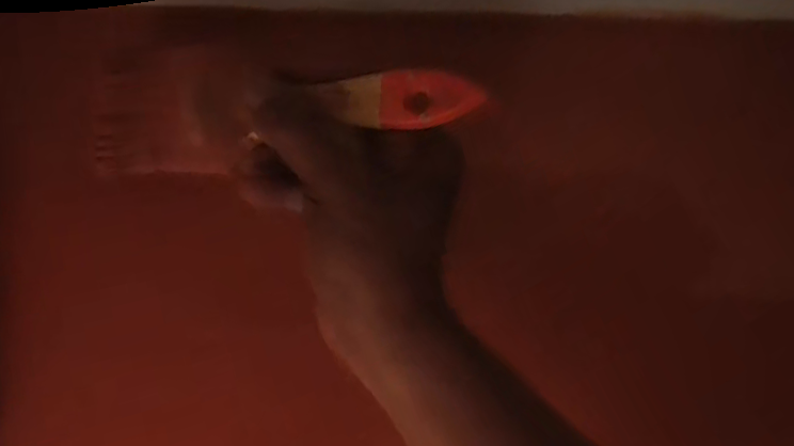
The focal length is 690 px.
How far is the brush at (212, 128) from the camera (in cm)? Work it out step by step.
Edges: (101, 104), (483, 104)
Physical size parallel to the image plane ~ 17.9 cm
Size in the image = 483 - 101 = 382 px
Distance from the camera = focal length * physical size / size in the image = 690 * 17.9 / 382 = 32.3 cm
